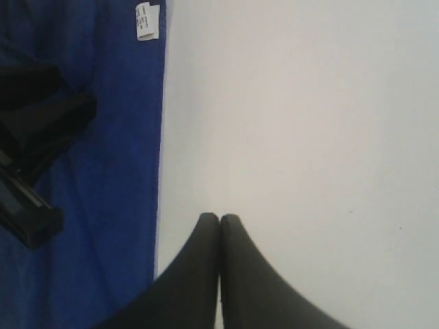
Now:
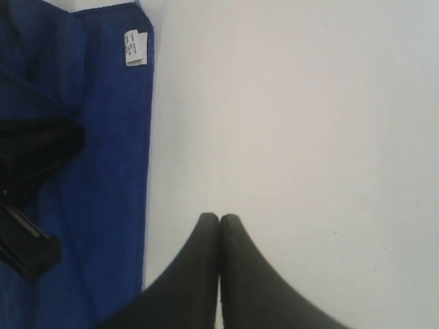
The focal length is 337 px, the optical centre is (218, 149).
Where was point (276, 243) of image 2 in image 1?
[289, 223]
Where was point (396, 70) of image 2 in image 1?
[420, 47]
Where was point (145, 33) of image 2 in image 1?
[157, 6]
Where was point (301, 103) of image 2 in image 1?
[318, 81]
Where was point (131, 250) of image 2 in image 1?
[143, 226]
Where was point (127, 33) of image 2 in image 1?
[139, 6]
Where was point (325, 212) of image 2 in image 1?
[340, 192]
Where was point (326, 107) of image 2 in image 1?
[344, 86]
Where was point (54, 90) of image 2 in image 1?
[64, 64]
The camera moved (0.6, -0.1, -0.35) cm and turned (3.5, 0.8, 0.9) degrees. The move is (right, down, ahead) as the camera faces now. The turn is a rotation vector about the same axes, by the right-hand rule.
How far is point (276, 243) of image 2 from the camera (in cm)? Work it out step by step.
Match in image 1: (289, 223)
Lens distortion: small
Without the rotation = (289, 223) rotated by (-3.5, -0.8, -0.9) degrees = (286, 244)
Shift in x = 286 − 276 = 10 px
Pixels from centre = 286 − 218 = 68 px
Depth = (focal length × move right − pixels from centre × move ahead) ÷ shift = (337 × 0.6 − 68 × (-0.35)) ÷ 10 = (202.2 − (-23.8)) ÷ 10 = 226 ÷ 10 = 22.6 cm
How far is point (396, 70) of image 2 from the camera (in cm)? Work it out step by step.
Match in image 1: (420, 47)
Lens distortion: small
Without the rotation = (420, 47) rotated by (-3.5, -0.8, -0.9) degrees = (409, 67)
Shift in x = 409 − 396 = 13 px
Pixels from centre = 409 − 218 = 191 px
Depth = (focal length × move right − pixels from centre × move ahead) ÷ shift = (337 × 0.6 − 191 × (-0.35)) ÷ 13 = (202.2 − (-66.85)) ÷ 13 = 269.05 ÷ 13 = 20.7 cm
